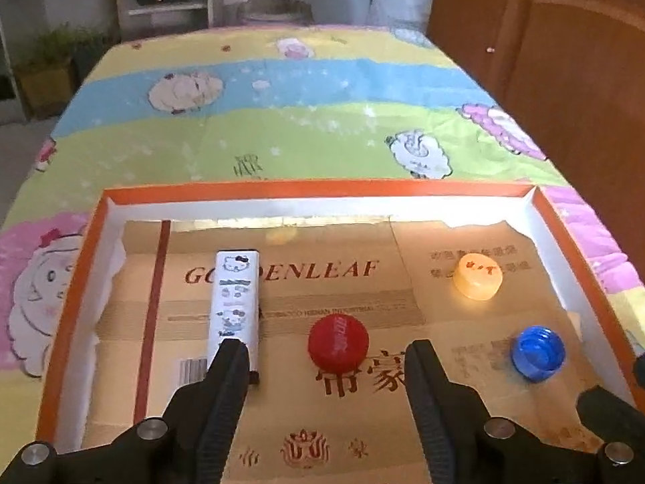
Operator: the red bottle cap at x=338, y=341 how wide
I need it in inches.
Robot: 1.2 inches
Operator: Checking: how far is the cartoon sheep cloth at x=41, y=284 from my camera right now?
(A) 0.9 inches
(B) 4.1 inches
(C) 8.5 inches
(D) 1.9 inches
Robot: C
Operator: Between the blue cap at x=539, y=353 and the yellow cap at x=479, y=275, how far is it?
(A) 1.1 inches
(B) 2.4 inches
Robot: B
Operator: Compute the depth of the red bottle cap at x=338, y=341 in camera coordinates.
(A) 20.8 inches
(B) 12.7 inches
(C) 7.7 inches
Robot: C
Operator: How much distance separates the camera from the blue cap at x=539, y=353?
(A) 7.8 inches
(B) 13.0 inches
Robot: A
